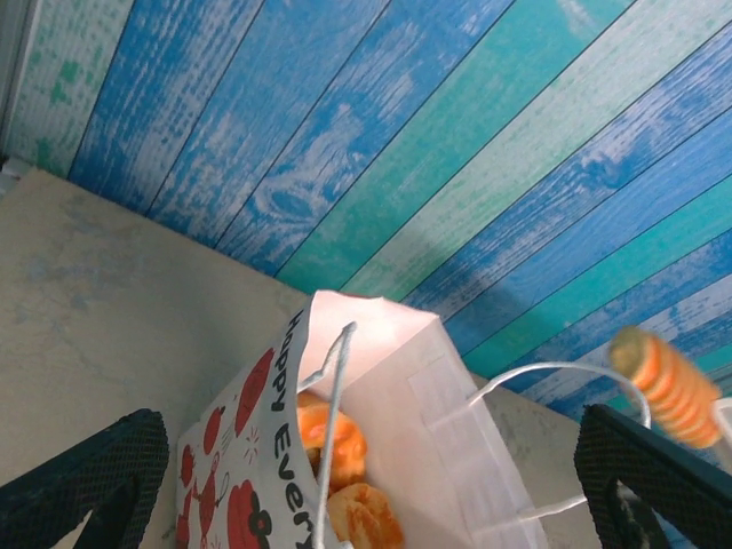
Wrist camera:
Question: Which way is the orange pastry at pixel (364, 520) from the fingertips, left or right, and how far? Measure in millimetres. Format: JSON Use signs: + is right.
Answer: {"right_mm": -4}

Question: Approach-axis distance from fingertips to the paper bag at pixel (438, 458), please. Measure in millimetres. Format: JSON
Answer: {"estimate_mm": 156}

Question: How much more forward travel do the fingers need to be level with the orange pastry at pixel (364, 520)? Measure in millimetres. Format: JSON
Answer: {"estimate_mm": 137}

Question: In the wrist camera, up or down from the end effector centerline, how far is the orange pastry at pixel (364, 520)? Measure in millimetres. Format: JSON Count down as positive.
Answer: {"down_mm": 235}

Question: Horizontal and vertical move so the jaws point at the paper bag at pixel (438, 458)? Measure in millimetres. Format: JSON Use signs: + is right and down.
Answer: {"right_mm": 49, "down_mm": 190}

